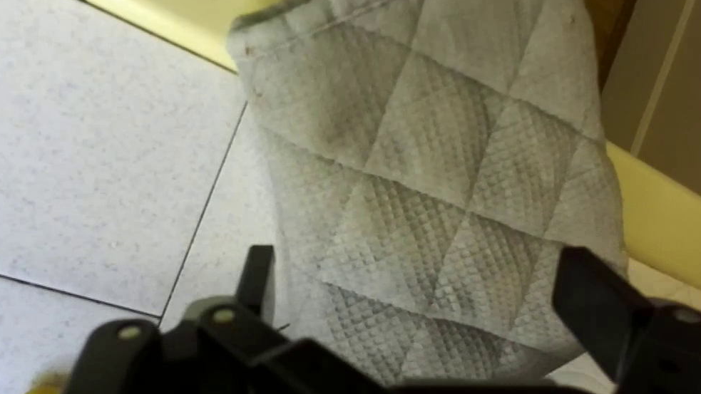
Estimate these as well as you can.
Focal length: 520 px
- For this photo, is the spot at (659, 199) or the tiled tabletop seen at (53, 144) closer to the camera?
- The tiled tabletop seen at (53, 144).
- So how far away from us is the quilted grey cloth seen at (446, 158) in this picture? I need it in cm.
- Roughly 20.7cm.
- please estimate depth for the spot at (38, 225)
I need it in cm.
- Roughly 19.1cm.
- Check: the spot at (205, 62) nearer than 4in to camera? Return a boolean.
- False
